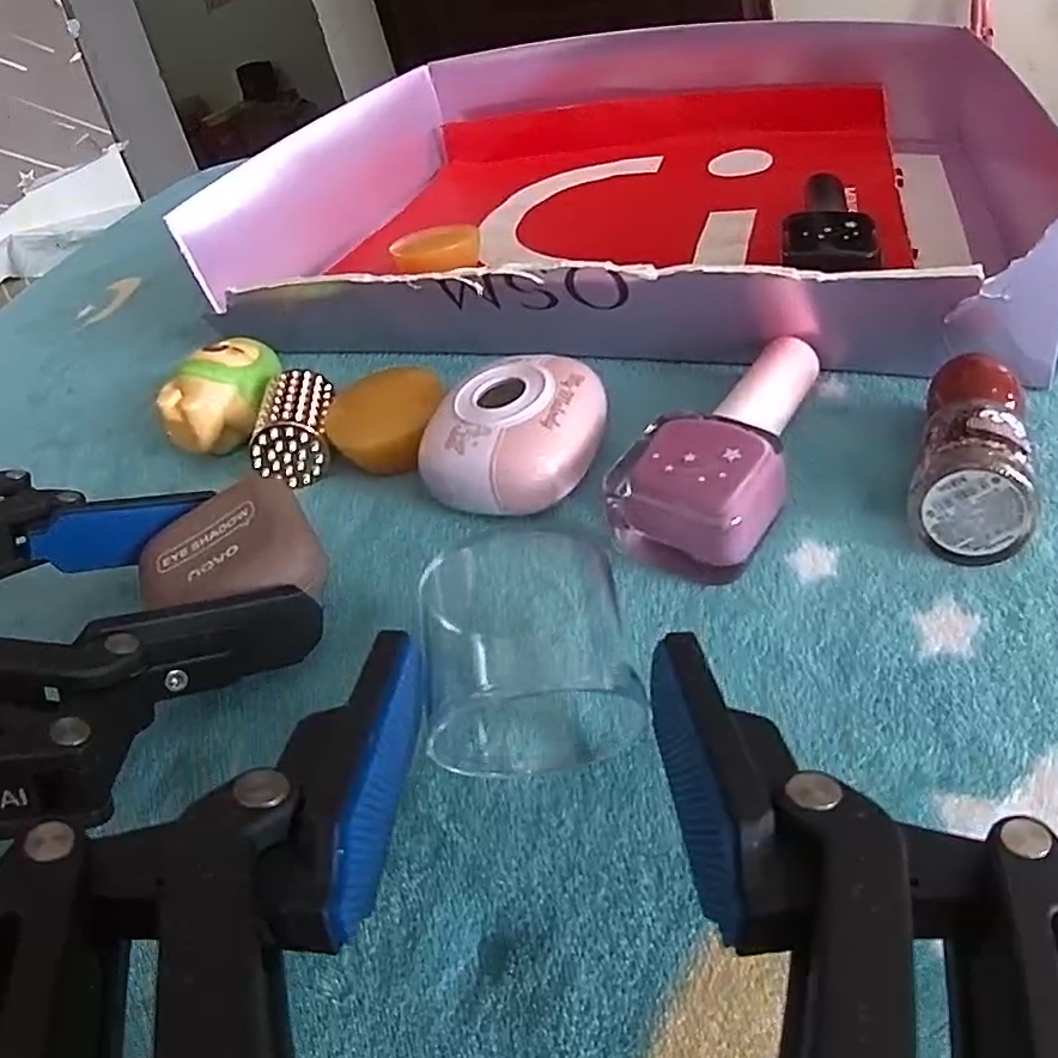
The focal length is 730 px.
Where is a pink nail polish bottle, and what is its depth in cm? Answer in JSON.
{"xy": [694, 497], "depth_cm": 15.2}
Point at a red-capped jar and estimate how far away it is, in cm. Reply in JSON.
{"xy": [973, 486], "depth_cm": 13.0}
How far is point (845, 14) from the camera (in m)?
0.999
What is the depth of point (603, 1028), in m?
0.092
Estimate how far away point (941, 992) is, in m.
0.080
